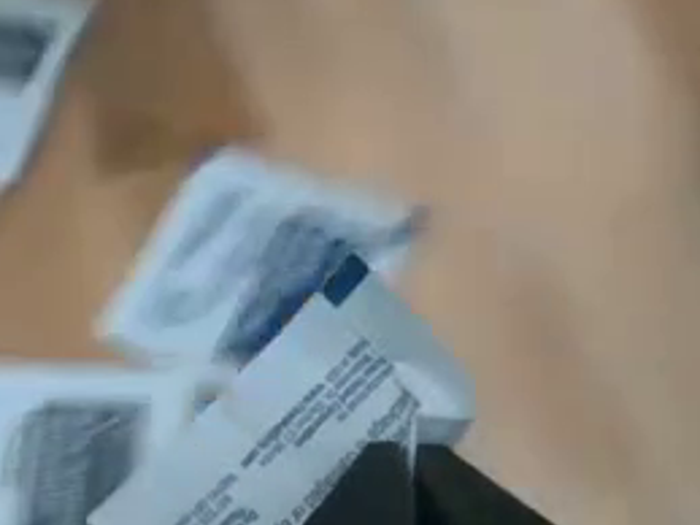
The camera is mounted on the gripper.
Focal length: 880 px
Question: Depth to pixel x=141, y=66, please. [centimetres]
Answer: approximately 20.6 cm

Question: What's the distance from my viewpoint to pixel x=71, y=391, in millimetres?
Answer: approximately 167 mm

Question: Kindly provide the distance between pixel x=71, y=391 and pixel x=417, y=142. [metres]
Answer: approximately 0.090 m

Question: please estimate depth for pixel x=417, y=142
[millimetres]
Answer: approximately 195 mm

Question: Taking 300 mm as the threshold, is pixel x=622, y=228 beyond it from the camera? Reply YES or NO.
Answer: NO

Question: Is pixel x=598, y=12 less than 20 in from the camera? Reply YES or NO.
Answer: YES

